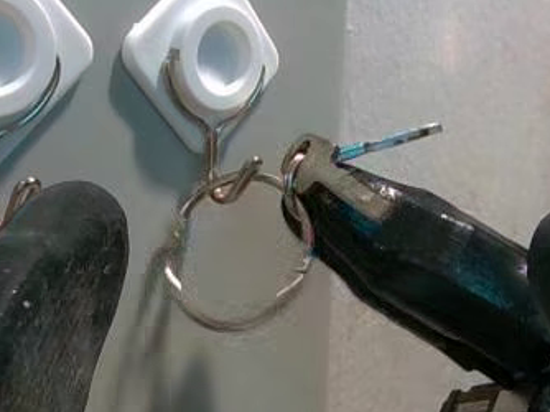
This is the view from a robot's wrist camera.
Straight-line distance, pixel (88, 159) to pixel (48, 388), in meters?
0.10 m
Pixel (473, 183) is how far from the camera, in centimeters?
33 cm
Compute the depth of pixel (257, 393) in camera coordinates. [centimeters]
23 cm
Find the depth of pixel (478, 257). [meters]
0.17 m
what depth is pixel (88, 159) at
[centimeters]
17 cm
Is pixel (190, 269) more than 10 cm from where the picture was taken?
yes
